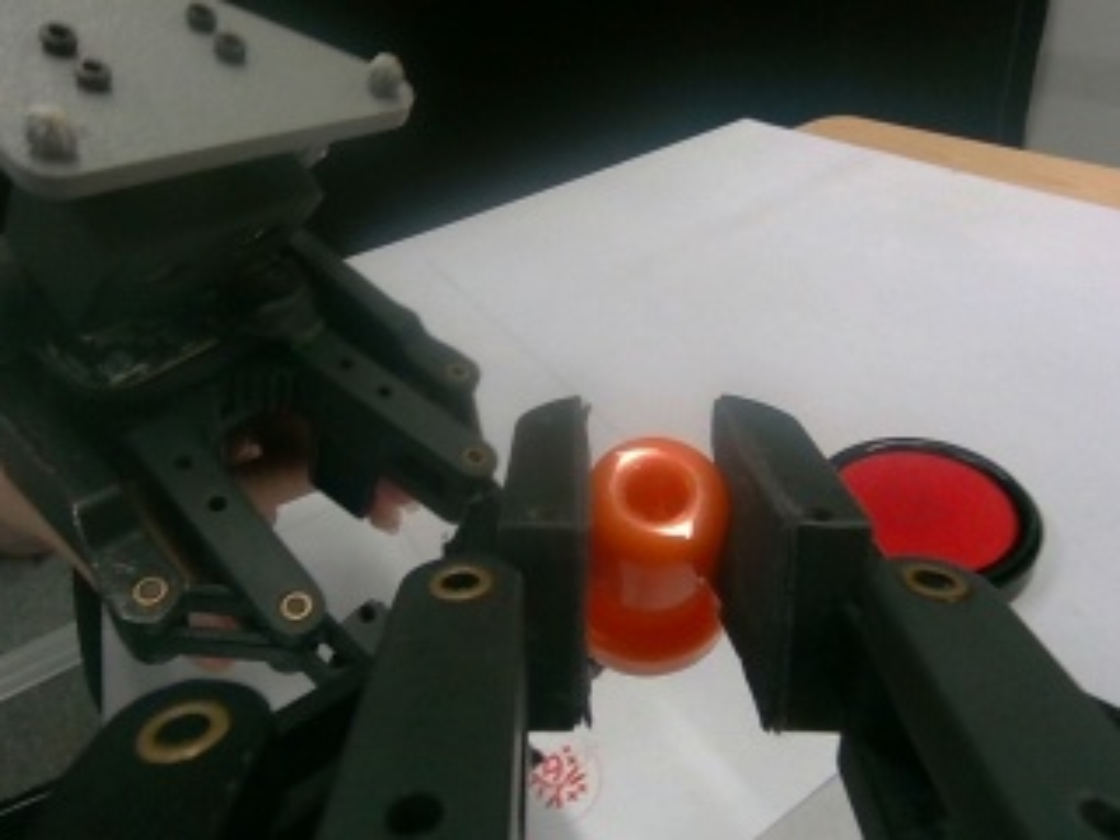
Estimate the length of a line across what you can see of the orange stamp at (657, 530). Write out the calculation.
Physical size ≈ 2.9 cm
Endpoints: (651, 674), (661, 440)
Size in the image = √((661 − 651)² + (674 − 440)²) = 234 px
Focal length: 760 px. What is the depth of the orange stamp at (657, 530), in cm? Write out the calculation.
Distance from the camera = focal length × physical size ÷ size in the image = 760 × 2.9 ÷ 234 = 9.4 cm
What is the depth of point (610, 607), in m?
0.093
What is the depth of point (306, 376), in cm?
15.9
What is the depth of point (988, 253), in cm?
37.7
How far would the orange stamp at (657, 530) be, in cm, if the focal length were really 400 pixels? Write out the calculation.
Distance from the camera = focal length × physical size ÷ size in the image = 400 × 2.9 ÷ 234 = 5.0 cm
